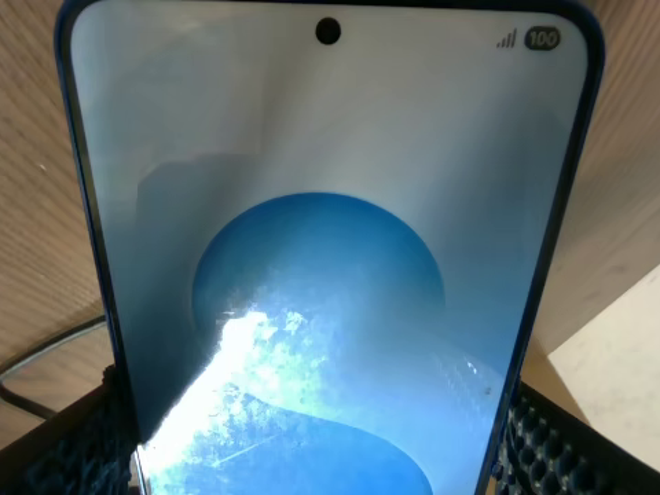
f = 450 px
1. Checking: how far is the point at <259, 428> from my camera right now? I need it in mm. Format: JSON
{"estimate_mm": 91}
2. Where along the depth axis is the point at <358, 94>, counting from the camera? I need it in mm. Format: JSON
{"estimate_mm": 66}
3. I want to know how far the point at <57, 406> is from the camera. I need it in mm. Format: JSON
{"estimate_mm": 271}
4. Between the point at <464, 178> and the point at <52, 332>, what's closest to the camera? Format: JSON
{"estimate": "point at <464, 178>"}
